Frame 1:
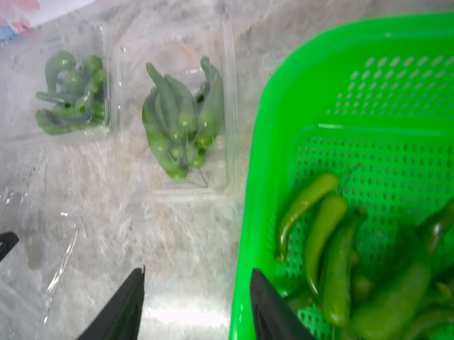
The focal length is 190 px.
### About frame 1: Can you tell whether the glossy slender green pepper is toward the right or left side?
Right

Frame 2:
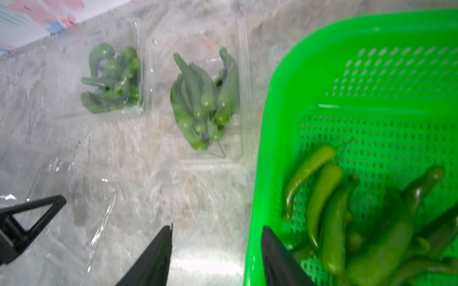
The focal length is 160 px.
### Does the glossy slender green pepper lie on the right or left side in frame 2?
Right

